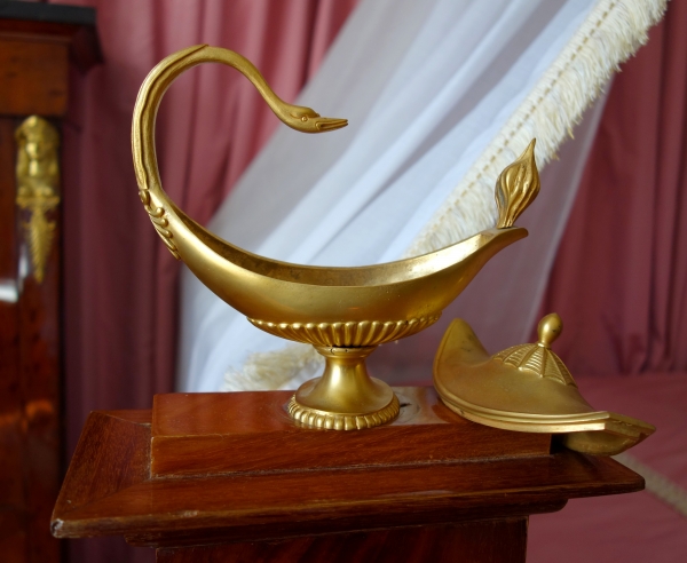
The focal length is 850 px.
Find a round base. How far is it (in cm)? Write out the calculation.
Location: (344, 394)
Edge pixels: (291, 398), (392, 390)
Span in pixels = sqrt((392 - 291)^2 + (398 - 390)^2) = 101 px
Real span ≈ 6.3 cm
Distance = focal length * real span / span in pixels = 850 * 6.3 / 101 = 53.0 cm
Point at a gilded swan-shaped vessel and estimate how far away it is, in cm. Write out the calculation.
Location: (307, 288)
Edge pixels: (132, 134), (413, 333)
Span in pixels = sqrt((413 - 132)^2 + (333 - 134)^2) = 344 px
Real span ≈ 21.0 cm
Distance = focal length * real span / span in pixels = 850 * 21.0 / 344 = 51.9 cm
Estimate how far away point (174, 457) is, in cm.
49.0
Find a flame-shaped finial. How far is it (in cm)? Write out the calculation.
Location: (516, 187)
Edge pixels: (502, 228), (535, 139)
Span in pixels = sqrt((535 - 502)^2 + (228 - 139)^2) = 95 px
Real span ≈ 6.0 cm
Distance = focal length * real span / span in pixels = 850 * 6.0 / 95 = 53.7 cm
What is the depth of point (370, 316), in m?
0.508
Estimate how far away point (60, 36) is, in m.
0.760
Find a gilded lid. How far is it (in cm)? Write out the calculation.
Location: (539, 353)
Edge pixels: (491, 356), (554, 353)
Span in pixels = sqrt((554 - 491)^2 + (356 - 353)^2) = 63 px
Real span ≈ 4.1 cm
Distance = focal length * real span / span in pixels = 850 * 4.1 / 63 = 55.3 cm
